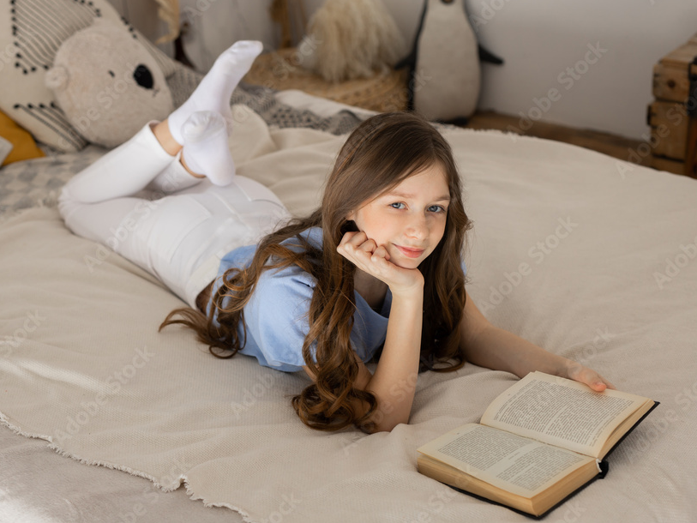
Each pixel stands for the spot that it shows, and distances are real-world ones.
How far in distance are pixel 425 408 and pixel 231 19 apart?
92.3 inches

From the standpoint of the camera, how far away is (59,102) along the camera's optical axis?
2.01 m

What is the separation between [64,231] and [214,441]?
0.79 meters

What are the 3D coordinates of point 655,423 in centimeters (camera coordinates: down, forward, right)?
(22, 106, 42)

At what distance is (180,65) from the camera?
243 cm

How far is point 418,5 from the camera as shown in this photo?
3.01 meters

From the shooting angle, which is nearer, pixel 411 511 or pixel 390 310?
pixel 411 511

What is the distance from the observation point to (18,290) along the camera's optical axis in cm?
136

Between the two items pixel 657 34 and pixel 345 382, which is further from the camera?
pixel 657 34

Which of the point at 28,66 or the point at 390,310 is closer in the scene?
the point at 390,310

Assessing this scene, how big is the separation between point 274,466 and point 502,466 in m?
0.30

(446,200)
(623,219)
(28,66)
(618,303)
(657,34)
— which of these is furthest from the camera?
(657,34)

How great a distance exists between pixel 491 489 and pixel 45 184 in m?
1.43

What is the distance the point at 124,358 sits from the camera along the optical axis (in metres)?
1.23

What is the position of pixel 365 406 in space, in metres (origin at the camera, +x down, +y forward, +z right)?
(0.21, 1.10, 0.02)

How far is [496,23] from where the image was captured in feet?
9.34

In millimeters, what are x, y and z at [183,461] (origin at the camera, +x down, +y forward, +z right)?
(272, 1012, -225)

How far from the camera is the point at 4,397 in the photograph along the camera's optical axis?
1.14 meters

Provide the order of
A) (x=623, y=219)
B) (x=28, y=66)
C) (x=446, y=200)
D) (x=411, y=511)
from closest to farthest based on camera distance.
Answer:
(x=411, y=511) < (x=446, y=200) < (x=623, y=219) < (x=28, y=66)

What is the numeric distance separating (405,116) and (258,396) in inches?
19.2

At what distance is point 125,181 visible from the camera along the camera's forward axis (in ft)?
5.21

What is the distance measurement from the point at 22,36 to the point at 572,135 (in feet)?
6.23

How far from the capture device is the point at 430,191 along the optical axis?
106cm
